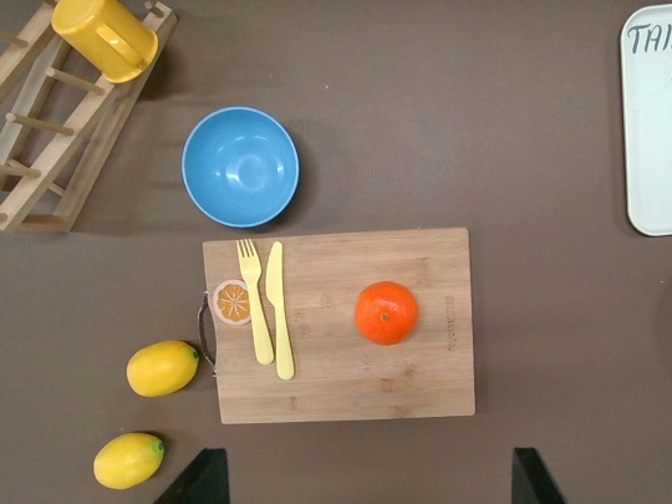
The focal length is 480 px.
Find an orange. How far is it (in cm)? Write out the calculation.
Position in the image: (386, 311)
Opposite edges: (386, 281), (386, 345)
Apparent span = 345 - 281 = 64 px
Physical span ~ 7.3 cm
Depth = focal length * physical span / apparent span = 480 * 7.3 / 64 = 54.8 cm
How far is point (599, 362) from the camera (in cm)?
61.0
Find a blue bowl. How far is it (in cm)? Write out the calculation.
Position in the image: (239, 153)
Opposite edges: (240, 107), (240, 227)
Apparent span = 227 - 107 = 120 px
Physical span ~ 13.6 cm
Depth = focal length * physical span / apparent span = 480 * 13.6 / 120 = 54.4 cm
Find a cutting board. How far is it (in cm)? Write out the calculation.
Position in the image: (350, 377)
Opposite edges: (216, 331), (471, 321)
Apparent span = sqrt((471 - 216)**2 + (331 - 321)**2) = 255 px
Physical span ~ 32.1 cm
Depth = focal length * physical span / apparent span = 480 * 32.1 / 255 = 60.4 cm
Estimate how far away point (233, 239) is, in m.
0.607
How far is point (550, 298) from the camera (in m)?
0.603
